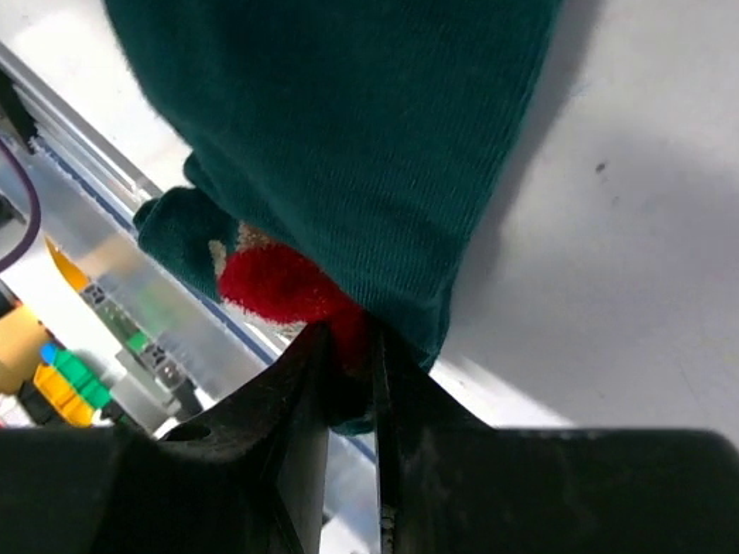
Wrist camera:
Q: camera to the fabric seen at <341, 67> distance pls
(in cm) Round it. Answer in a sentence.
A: It's 9cm away.
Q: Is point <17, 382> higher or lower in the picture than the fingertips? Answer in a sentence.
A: Point <17, 382> is lower in the picture.
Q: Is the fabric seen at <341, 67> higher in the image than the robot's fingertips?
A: Yes.
